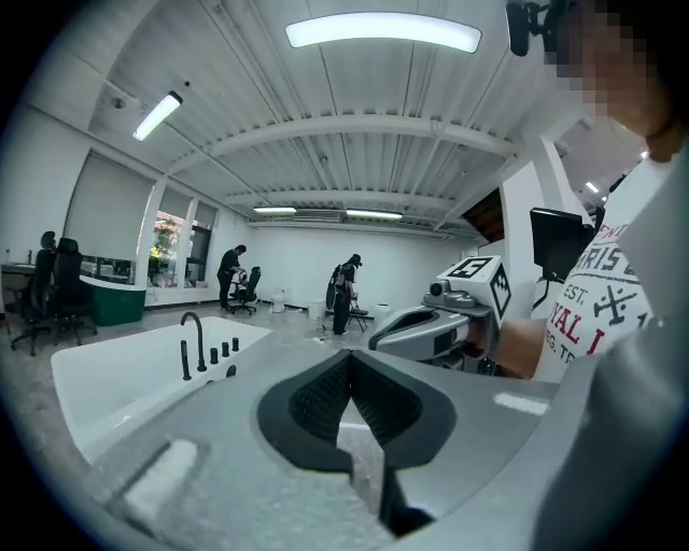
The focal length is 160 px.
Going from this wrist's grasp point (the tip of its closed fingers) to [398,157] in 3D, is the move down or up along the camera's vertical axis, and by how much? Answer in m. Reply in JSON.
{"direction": "up", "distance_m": 1.635}

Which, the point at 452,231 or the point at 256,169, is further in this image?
the point at 452,231

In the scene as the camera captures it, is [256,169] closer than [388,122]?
No

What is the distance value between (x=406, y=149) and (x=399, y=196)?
1.181 m

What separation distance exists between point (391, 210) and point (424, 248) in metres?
1.463

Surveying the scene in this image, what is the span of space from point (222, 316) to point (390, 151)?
13.832ft

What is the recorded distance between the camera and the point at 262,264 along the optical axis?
459.8 cm

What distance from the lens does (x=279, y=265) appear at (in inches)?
178.72

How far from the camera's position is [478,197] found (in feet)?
6.699

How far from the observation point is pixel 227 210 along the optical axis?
150.40 inches

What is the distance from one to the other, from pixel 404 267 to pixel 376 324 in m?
1.694

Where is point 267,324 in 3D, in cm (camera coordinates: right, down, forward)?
(-156.7, 108.1, 296.6)

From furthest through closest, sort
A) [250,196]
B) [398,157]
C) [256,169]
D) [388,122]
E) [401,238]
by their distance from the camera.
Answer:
[401,238]
[250,196]
[256,169]
[398,157]
[388,122]

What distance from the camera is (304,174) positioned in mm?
2641

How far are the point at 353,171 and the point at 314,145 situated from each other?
2.537ft

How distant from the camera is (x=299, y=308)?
4.469m

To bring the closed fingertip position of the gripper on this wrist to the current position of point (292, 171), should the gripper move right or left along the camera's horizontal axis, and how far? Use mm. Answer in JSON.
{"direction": "left", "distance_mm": 966}

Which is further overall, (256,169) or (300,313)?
(300,313)

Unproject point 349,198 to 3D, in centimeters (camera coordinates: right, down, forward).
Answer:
(6.7, -143.3, 305.7)

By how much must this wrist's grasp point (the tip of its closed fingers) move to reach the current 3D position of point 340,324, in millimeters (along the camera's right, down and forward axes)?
(-103, 932, 2753)

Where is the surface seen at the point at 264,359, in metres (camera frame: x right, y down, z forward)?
(-0.690, 0.758, 1.183)

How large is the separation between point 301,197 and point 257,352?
119.65 inches

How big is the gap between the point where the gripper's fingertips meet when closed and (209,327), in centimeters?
169.4

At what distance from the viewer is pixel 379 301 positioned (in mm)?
4250

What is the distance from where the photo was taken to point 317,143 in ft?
6.056

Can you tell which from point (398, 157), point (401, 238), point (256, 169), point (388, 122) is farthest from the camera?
point (401, 238)

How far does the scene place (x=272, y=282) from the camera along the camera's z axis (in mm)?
4537
